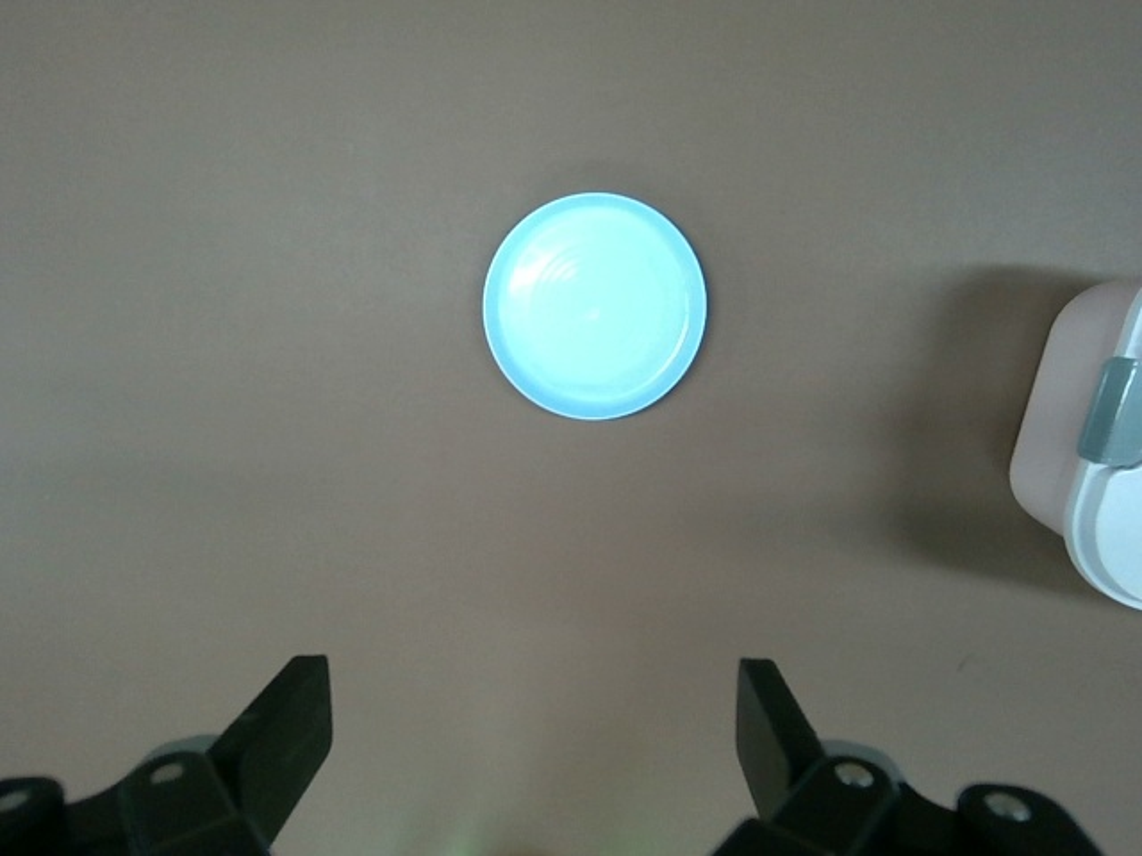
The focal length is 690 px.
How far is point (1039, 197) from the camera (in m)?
0.537
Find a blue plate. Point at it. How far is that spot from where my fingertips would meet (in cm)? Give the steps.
Where the fingertips would meet: pixel (533, 697), depth ≈ 16.4 cm
Blue plate: pixel (593, 289), depth ≈ 58.1 cm
Forward = object depth - fingertip depth = 58.1 - 16.4 = 41.7 cm
Right of the fingertips ≈ 2.4 cm
Down from the fingertips ≈ -18.5 cm
Total distance = √(forward² + right² + down²) = √(41.7² + 2.4² + (-18.5)²) = 45.7 cm
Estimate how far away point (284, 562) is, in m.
0.659
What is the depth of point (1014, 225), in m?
0.542
